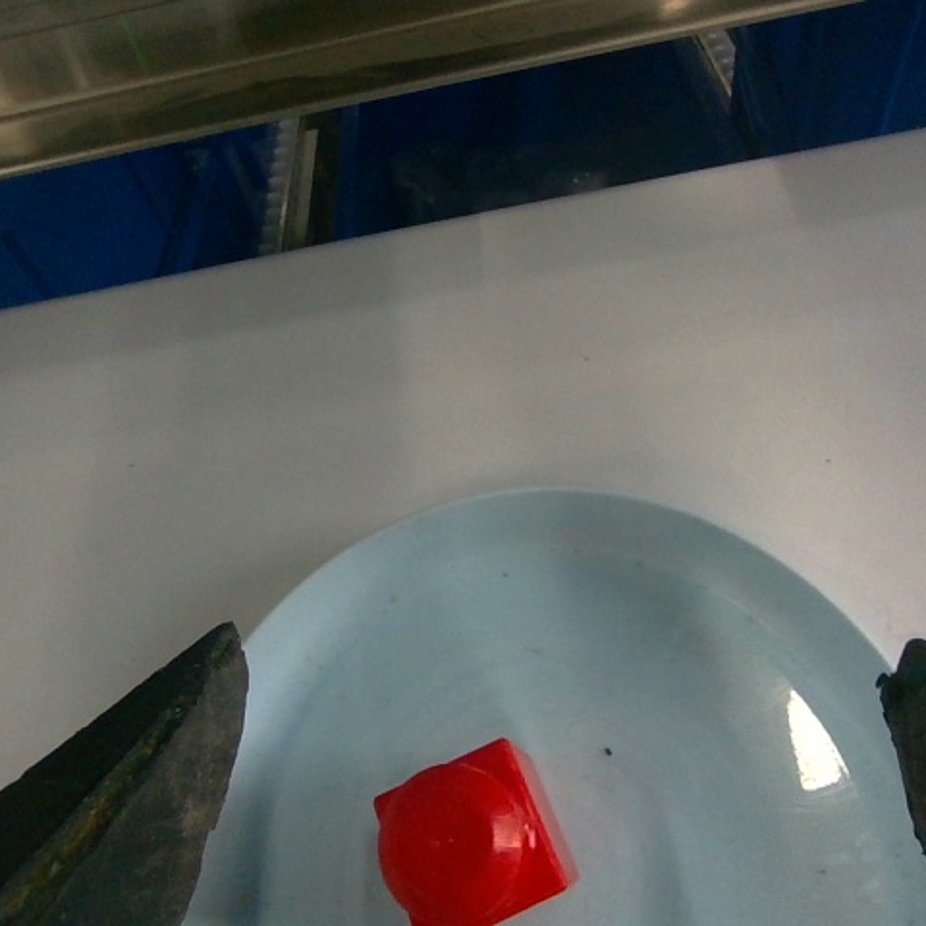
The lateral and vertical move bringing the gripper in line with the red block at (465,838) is 15mm to the left and 76mm down.
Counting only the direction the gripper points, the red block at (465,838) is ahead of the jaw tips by 26mm.
